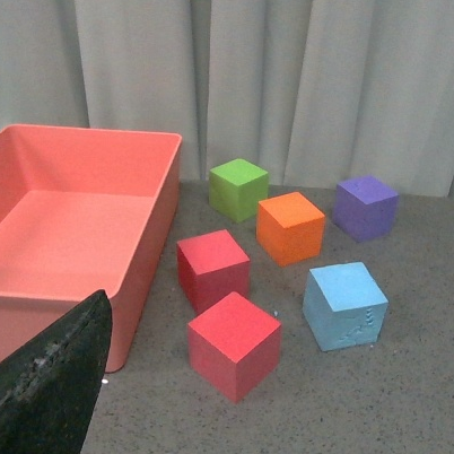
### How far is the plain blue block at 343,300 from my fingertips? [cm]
Something like 34 centimetres.

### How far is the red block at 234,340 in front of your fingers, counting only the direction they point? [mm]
I'd say 201 millimetres.

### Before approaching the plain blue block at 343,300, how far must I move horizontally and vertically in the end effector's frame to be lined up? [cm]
It's 7 centimetres to the right and 21 centimetres down in the gripper's frame.

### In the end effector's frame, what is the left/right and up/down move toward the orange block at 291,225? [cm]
The alignment correction needed for the orange block at 291,225 in the end effector's frame is 3 centimetres to the right and 20 centimetres down.

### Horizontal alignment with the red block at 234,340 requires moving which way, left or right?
left

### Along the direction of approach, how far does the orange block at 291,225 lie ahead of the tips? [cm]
Approximately 38 centimetres.

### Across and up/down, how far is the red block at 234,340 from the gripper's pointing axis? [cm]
To line the gripper up with the red block at 234,340 in its own frame, it should move 3 centimetres to the left and 21 centimetres down.

